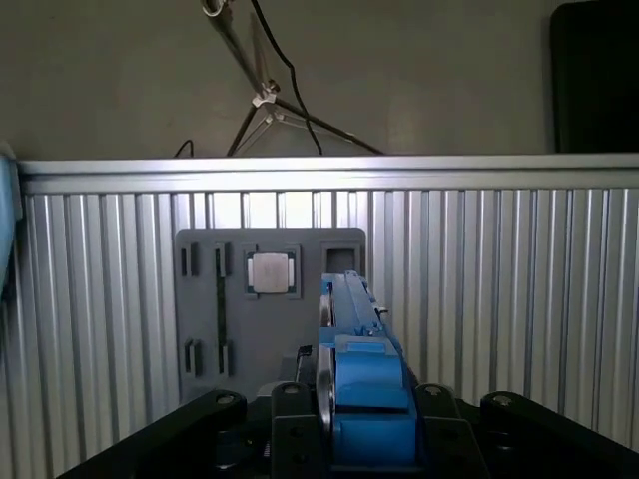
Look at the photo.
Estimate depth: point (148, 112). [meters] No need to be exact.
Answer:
The depth of point (148, 112) is 1.26 meters.
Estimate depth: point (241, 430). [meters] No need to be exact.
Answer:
The depth of point (241, 430) is 0.11 meters.
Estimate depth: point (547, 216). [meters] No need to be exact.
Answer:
The depth of point (547, 216) is 0.44 meters.
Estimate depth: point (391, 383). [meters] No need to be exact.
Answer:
The depth of point (391, 383) is 0.11 meters.
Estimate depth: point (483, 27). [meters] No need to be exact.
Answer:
The depth of point (483, 27) is 1.23 meters.
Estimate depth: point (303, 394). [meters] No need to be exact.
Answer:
The depth of point (303, 394) is 0.11 meters.
